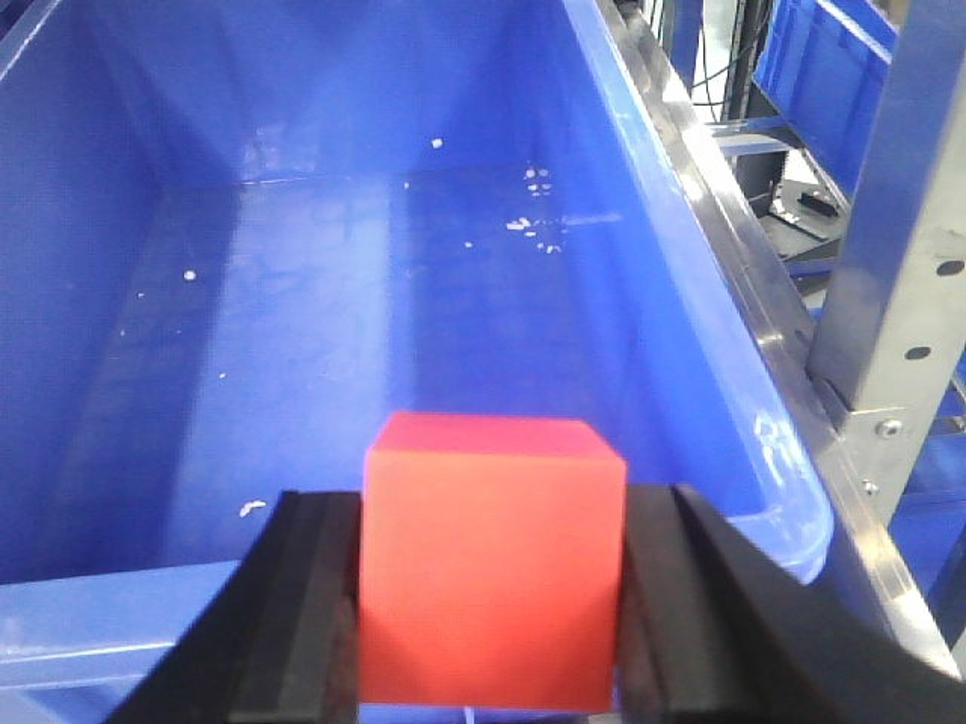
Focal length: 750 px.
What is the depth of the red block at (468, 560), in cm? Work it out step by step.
True size ≈ 3.3 cm
Edge pixels: (360, 556), (621, 568)
Apparent size = √((621 - 360)² + (568 - 556)²) = 261 px
Distance = focal length · true size / apparent size = 750 · 3.3 / 261 = 9.5 cm
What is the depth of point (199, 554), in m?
0.39
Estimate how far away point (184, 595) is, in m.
0.20
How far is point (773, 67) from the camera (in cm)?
106.0
